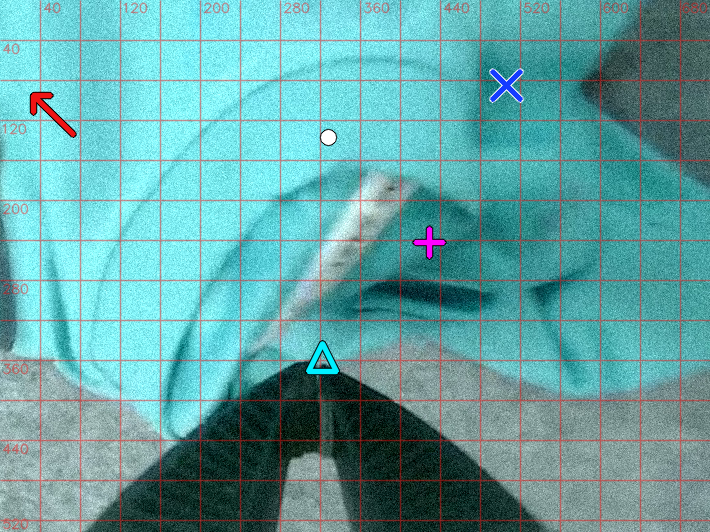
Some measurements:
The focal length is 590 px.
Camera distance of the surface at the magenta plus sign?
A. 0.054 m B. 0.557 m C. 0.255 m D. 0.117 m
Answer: D.
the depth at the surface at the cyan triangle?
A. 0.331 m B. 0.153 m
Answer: B.
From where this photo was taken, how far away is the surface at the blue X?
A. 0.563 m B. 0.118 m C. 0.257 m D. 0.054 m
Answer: B.
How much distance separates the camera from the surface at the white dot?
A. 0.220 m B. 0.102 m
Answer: B.
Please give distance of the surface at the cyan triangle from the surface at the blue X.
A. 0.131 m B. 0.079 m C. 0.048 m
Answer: B.
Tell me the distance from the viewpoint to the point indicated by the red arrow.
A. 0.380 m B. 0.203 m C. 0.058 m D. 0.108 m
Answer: D.
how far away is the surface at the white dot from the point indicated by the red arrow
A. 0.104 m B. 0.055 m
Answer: B.
